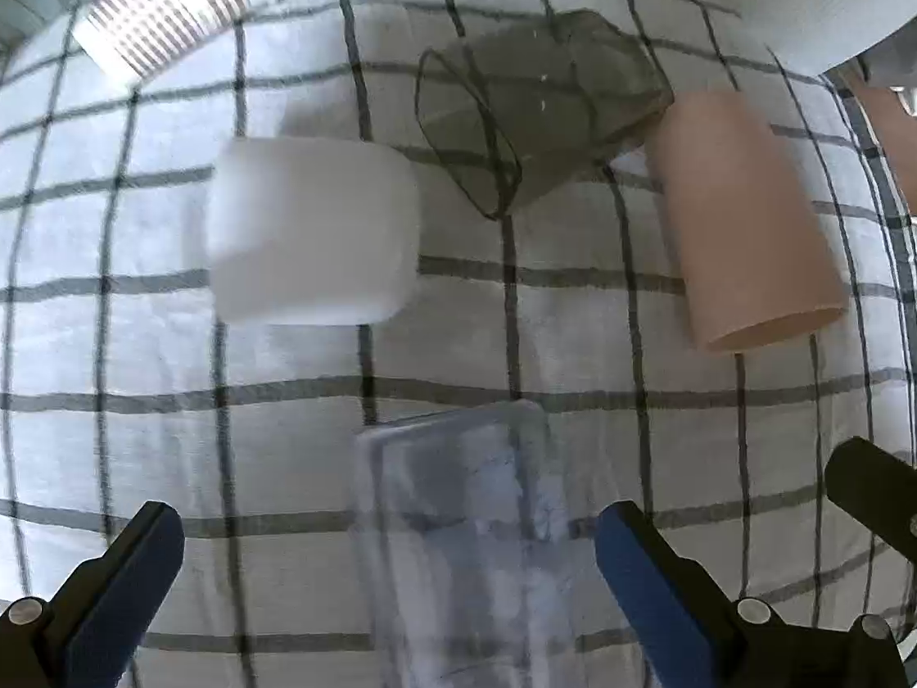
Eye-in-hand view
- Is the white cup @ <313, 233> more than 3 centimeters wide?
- yes
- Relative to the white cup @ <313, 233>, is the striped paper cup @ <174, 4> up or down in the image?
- up
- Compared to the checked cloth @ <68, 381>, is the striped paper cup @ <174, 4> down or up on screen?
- up
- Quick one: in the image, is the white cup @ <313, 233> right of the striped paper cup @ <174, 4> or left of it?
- right
